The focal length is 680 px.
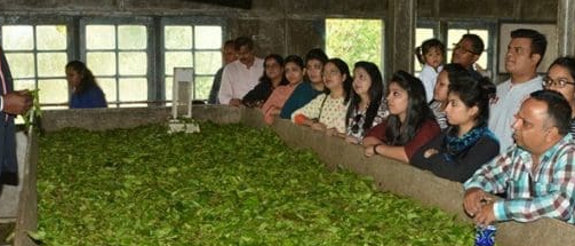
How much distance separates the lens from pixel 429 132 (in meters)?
5.72

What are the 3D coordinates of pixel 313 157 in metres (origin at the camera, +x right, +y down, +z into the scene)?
(0.28, 0.37, 7.31)

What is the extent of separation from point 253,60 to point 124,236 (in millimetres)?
6772

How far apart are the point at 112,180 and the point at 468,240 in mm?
3450

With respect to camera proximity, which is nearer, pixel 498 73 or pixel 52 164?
pixel 52 164

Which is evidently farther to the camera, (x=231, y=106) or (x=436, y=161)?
(x=231, y=106)

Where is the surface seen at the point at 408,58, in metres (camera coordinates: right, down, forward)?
(1.53, -0.81, 8.51)

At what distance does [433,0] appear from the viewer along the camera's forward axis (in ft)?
48.4

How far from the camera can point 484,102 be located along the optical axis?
16.0 ft

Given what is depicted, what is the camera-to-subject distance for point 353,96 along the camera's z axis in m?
7.16

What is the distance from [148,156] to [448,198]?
390 cm

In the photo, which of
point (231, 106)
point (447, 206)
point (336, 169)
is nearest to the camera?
point (447, 206)

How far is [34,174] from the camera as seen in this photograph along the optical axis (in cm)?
602

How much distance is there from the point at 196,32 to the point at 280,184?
764 centimetres

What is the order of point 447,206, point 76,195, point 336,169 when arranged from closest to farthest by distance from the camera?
point 447,206
point 76,195
point 336,169

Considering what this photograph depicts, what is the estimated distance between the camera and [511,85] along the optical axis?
5.87 m

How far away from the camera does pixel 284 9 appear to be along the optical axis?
13654 mm

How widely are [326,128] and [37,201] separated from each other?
3.22m

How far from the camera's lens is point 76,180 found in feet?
20.9

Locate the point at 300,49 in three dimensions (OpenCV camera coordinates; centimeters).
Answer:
(26, -148, 1377)

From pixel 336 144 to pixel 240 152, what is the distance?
4.37ft

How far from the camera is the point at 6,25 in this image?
1198 centimetres

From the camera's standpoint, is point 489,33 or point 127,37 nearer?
point 127,37
